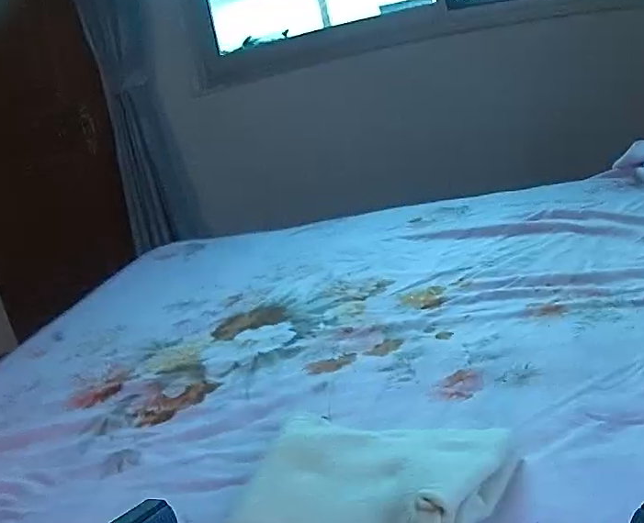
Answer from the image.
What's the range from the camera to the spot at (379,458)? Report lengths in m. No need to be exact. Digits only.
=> 0.52
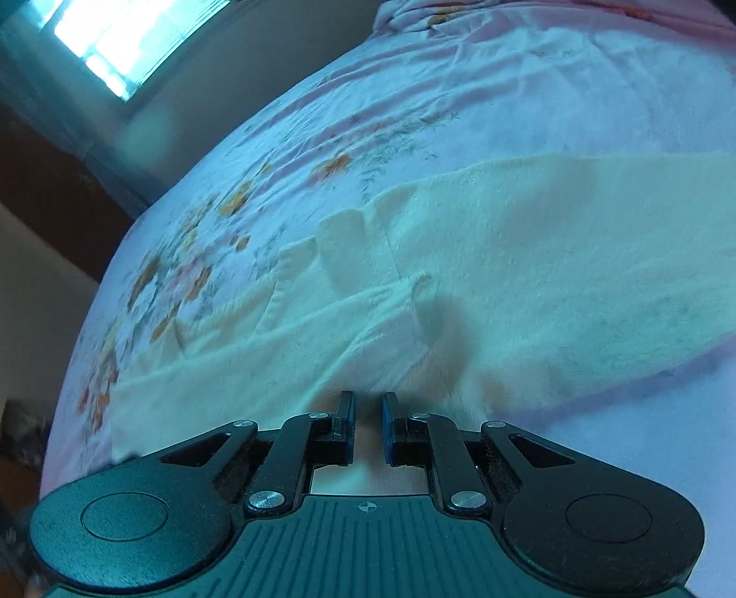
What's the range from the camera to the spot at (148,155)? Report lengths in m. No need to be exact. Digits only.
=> 1.48
